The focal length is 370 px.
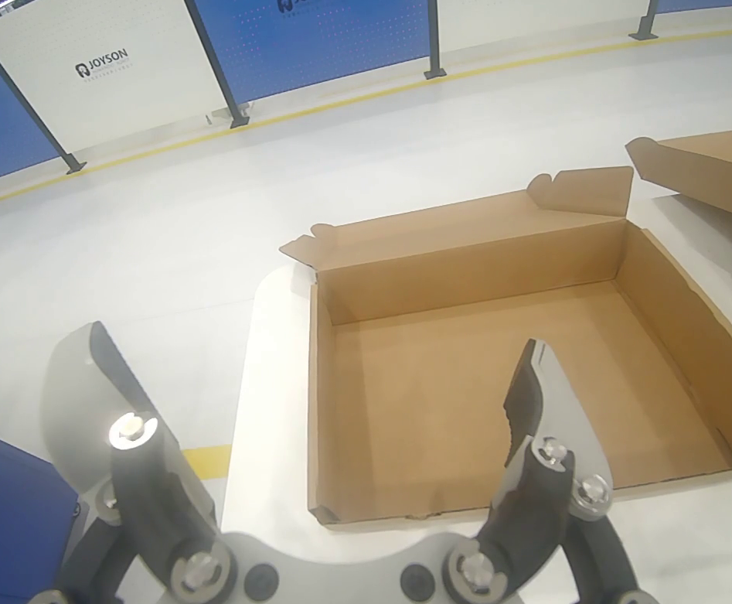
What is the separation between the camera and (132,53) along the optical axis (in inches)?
98.45

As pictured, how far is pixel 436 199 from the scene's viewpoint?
71.32 inches

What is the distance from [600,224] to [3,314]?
2.645 meters

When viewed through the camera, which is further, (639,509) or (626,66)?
(626,66)

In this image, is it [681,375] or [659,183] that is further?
[659,183]

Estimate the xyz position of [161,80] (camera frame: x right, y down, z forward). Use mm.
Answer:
(-1503, -1641, 2661)

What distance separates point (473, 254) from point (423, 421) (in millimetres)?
173

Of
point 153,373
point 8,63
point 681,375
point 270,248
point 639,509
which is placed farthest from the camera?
point 8,63

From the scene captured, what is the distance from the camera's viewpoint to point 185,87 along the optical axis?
2.716 meters

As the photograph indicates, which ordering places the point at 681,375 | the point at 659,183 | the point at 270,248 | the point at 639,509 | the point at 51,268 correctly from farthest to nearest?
1. the point at 51,268
2. the point at 270,248
3. the point at 659,183
4. the point at 681,375
5. the point at 639,509

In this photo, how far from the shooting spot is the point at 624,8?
2.538 meters

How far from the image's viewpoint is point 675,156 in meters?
0.449

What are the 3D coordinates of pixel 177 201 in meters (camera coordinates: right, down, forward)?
(-1.191, -0.637, 2.286)

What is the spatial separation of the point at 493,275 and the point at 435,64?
9.380 feet

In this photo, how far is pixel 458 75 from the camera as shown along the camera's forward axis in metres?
2.748

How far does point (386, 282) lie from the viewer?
39.5 centimetres

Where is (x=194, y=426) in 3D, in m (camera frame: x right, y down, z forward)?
(-0.597, 0.432, 1.222)

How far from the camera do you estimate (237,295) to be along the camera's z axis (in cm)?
161.7

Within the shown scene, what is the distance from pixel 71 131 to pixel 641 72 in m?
4.142

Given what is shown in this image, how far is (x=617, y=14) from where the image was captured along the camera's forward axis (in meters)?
2.575

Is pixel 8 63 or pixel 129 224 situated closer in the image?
pixel 129 224

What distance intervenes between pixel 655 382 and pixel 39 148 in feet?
13.744

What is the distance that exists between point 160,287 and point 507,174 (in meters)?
1.772
